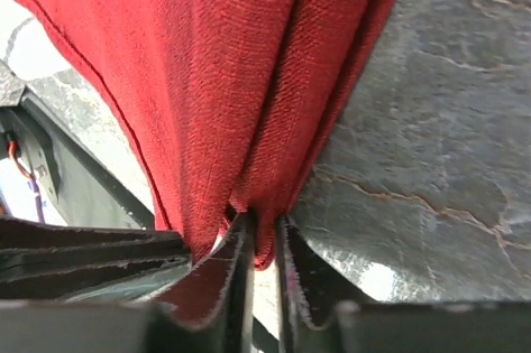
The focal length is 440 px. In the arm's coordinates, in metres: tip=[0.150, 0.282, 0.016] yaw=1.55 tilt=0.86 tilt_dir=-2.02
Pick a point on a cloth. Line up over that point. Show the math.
Cloth: at (221, 15)
Where the gripper would land: (279, 213)
Gap right in the picture ~ 0.008 m, after correcting for the viewing angle (in raw pixels, the point is left of the landing spot)
Gap up in the picture ~ 0.073 m
Picture right, in the arm's axes = (cos(yaw), sin(yaw)) = (cos(1.55), sin(1.55)) = (0.021, 1.000)
Picture up, in the arm's axes = (-sin(yaw), cos(yaw)) = (-1.000, 0.021)
Move = gap right * picture right + gap up * picture up = 0.008 * (0.021, 1.000) + 0.073 * (-1.000, 0.021) = (-0.073, 0.010) m
New position = tip + move = (0.150, 0.282) + (-0.073, 0.010) = (0.077, 0.292) m
Length of the move = sqrt((-0.073)**2 + 0.010**2) = 0.074 m
Lined up before moving (within 0.02 m)? 0.074 >= 0.02, so no
